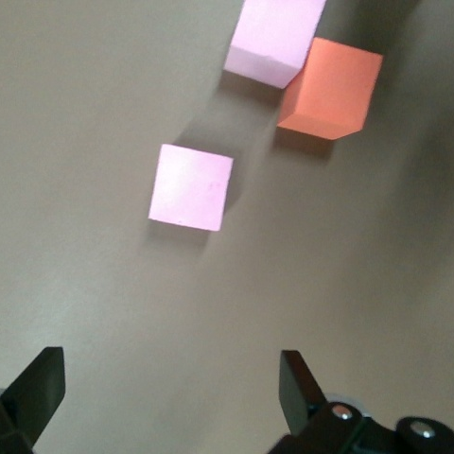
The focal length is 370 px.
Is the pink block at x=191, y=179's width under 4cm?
No
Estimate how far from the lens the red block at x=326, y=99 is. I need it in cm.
30.1cm
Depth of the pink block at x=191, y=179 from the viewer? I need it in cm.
30.5cm
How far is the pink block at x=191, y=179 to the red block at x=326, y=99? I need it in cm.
12.9cm
